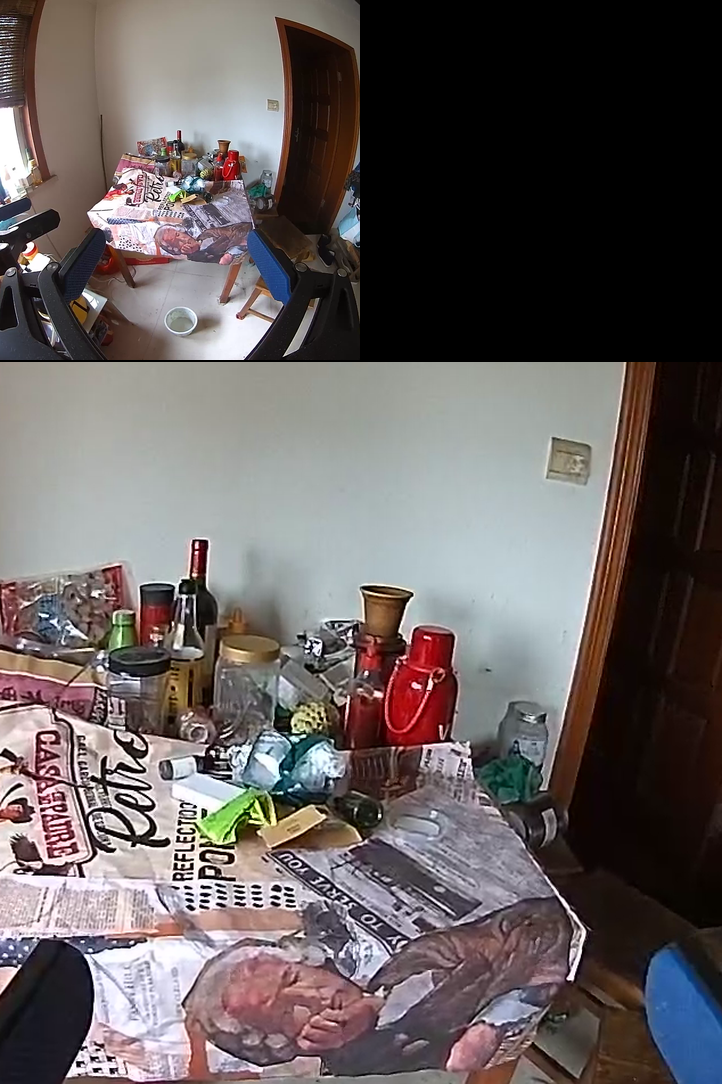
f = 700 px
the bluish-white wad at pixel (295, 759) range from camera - 87.7 cm.
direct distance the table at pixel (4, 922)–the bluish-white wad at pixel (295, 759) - 40.7 cm.
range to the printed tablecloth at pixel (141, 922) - 65.3 cm.
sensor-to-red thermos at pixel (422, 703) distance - 102.4 cm.
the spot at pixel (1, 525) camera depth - 114.4 cm.
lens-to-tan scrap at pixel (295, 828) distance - 79.5 cm.
